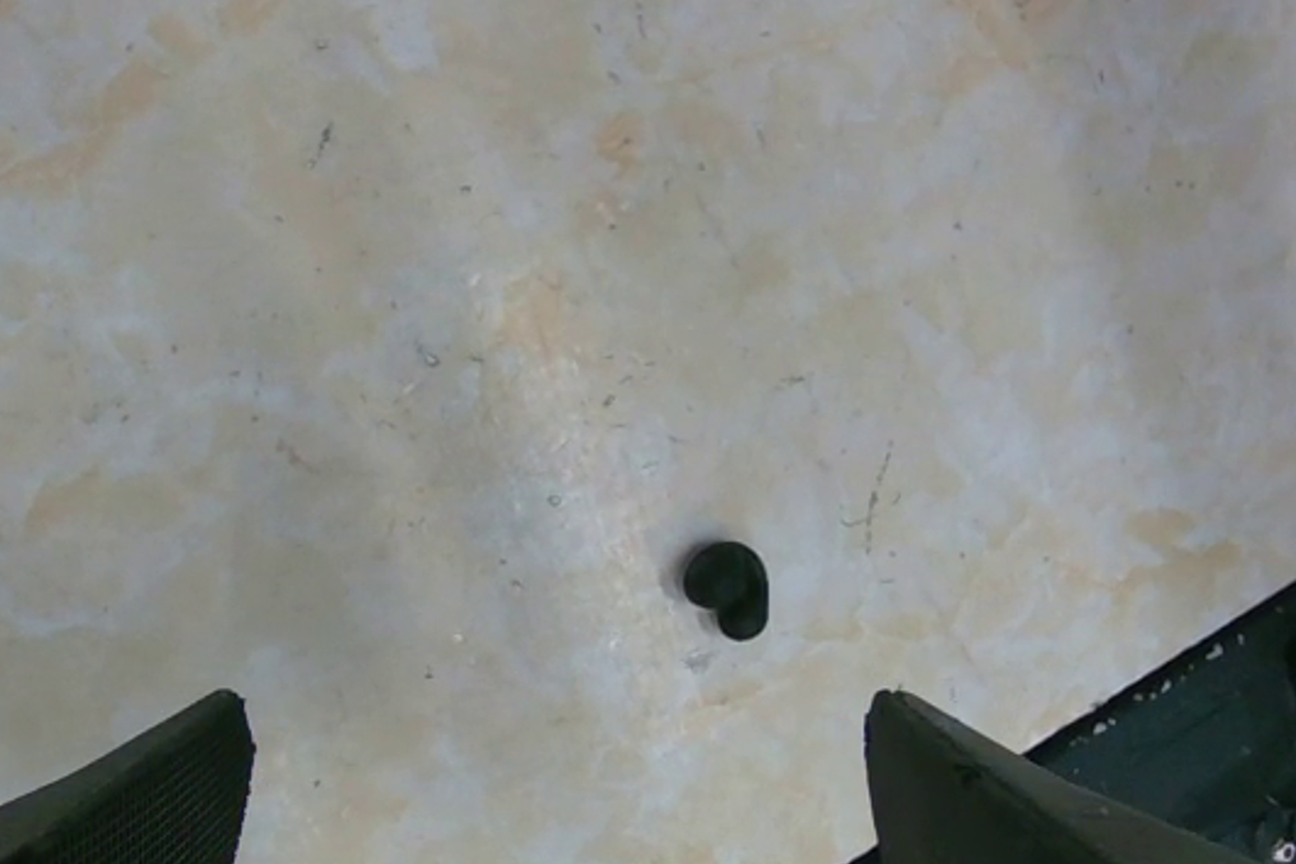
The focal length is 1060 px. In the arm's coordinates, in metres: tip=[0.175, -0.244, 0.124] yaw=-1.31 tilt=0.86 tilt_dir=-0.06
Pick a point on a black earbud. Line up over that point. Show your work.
Black earbud: pixel (728, 586)
Where the gripper would land: (395, 635)
Gap right in the picture ≈ 0.084 m
Gap up in the picture ≈ 0.011 m
Picture right, in the arm's axes = (cos(yaw), sin(yaw)) = (cos(-1.31), sin(-1.31)) = (0.258, -0.966)
Picture up, in the arm's axes = (-sin(yaw), cos(yaw)) = (0.966, 0.258)
Move = gap right * picture right + gap up * picture up = 0.084 * (0.258, -0.966) + 0.011 * (0.966, 0.258) = (0.032, -0.078) m
Target = tip + move = (0.175, -0.244) + (0.032, -0.078) = (0.207, -0.322) m
Distance to move = sqrt(0.032^2 + (-0.078)^2) = 0.084 m
Lined up before moving (within 0.02 m)? 0.084 >= 0.02, so no
